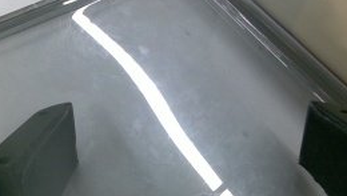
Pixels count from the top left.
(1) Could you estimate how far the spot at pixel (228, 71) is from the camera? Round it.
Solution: Its depth is about 13 cm.
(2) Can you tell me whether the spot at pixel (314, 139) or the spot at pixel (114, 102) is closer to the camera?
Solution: The spot at pixel (314, 139) is the nearer one.
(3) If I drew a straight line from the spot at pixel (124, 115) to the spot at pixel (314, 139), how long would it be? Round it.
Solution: That's roughly 7 cm.
